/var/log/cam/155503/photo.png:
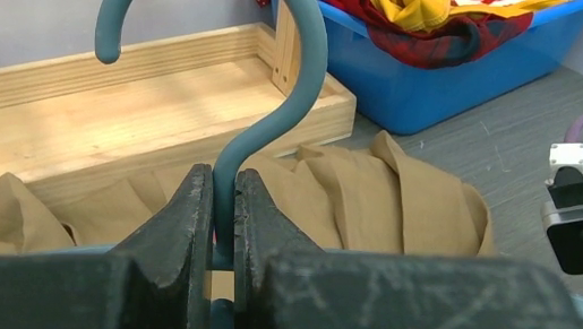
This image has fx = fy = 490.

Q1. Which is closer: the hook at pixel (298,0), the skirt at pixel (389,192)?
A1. The hook

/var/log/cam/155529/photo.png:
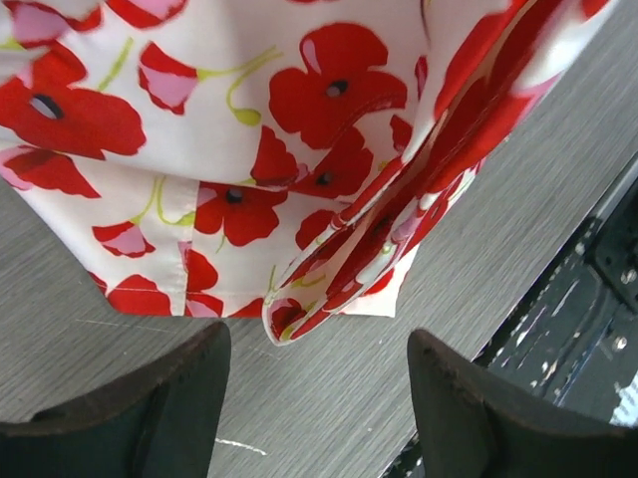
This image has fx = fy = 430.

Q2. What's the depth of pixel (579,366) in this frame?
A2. 31.5 cm

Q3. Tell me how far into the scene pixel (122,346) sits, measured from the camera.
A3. 22.3 cm

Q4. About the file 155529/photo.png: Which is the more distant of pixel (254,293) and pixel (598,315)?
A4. Pixel (598,315)

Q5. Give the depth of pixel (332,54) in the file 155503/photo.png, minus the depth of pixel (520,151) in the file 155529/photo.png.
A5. 27.0 cm

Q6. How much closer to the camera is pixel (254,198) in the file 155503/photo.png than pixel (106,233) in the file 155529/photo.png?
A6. 9.3 cm

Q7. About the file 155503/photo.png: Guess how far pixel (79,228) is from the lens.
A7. 41.0 cm

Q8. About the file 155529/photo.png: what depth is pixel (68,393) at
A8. 21.3 cm

